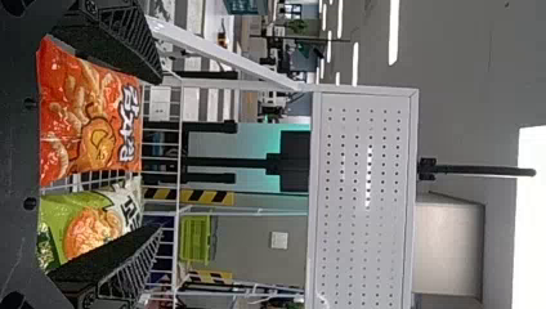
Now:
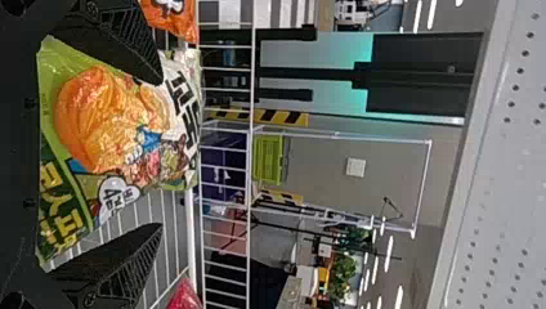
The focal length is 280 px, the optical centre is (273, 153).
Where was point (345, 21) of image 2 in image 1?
[268, 104]
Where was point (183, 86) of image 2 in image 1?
[131, 205]
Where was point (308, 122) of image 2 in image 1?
[234, 201]
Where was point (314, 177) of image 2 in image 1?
[242, 252]
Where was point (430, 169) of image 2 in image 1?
hidden
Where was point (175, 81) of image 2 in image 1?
[126, 203]
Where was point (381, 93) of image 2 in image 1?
[291, 178]
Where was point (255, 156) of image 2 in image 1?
[183, 236]
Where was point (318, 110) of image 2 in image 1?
[243, 189]
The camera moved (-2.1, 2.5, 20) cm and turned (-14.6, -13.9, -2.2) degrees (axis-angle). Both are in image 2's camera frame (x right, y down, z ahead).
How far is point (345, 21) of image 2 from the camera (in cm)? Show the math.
Same point in image 1: (268, 104)
Lens distortion: small
Without the rotation = (268, 104) rotated by (14.6, 13.9, 2.2) degrees = (344, 24)
Parallax in y = 24 - 21 = 3 px, too small to triangulate
Depth by eye ~ 782.1 cm
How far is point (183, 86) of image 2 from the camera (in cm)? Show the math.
Same point in image 1: (131, 205)
Lens distortion: small
Without the rotation = (131, 205) rotated by (14.6, 13.9, 2.2) degrees = (209, 128)
Parallax in y = 128 - 86 = 42 px
Pixels from centre = 128 - 153 = -25 px
Depth = (focal length * move down - pixels from centre * move ahead) / parallax = (280 * 2.5 - (-25) * 20) / 42 = (700 - (-500)) / 42 = 1200 / 42 = 28.6 cm
